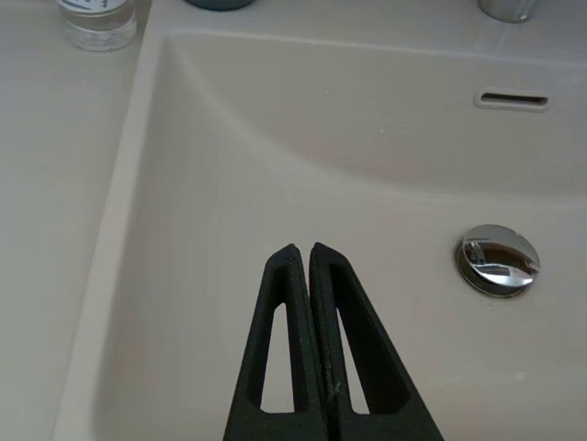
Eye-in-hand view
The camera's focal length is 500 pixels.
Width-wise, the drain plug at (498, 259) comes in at 2.5 inches.
